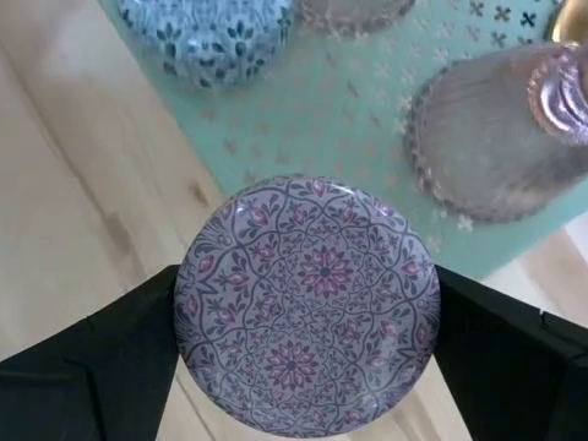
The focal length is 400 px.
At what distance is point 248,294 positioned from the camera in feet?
0.29

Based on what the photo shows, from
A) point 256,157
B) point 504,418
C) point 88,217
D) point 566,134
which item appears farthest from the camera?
point 88,217

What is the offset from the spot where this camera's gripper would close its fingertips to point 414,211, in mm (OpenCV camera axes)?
(45, -22, 58)

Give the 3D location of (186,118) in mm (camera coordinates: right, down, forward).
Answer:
(-45, -43, 166)

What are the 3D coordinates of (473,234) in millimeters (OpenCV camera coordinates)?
(74, 6, 168)

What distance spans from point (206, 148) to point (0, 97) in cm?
24.1

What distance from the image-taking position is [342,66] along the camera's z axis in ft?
0.56

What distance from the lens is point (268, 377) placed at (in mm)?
90

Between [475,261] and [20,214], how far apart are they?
31.1 cm

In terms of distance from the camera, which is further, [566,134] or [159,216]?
[159,216]

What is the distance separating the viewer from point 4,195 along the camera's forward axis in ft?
0.96

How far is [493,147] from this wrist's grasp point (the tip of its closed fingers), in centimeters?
8.5

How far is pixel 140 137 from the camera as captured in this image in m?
0.30

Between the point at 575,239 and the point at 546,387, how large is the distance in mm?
299

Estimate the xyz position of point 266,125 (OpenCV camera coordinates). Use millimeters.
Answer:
(-12, -40, 167)

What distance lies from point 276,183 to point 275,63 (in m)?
0.10

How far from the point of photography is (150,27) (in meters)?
0.13

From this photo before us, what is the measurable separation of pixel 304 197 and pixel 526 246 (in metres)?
0.13

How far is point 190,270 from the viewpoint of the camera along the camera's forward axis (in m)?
0.09

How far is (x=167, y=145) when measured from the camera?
0.986 feet

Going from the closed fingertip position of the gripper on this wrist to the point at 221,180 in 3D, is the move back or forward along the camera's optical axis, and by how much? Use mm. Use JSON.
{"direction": "forward", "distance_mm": 56}

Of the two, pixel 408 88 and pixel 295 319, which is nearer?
pixel 295 319

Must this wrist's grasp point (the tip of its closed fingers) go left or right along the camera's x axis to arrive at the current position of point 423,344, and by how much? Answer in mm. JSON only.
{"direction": "right", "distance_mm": 24}

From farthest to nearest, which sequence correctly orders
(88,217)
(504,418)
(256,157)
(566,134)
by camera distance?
(88,217), (256,157), (566,134), (504,418)

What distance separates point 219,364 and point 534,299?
0.30 metres

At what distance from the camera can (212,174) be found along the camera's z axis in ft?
0.55
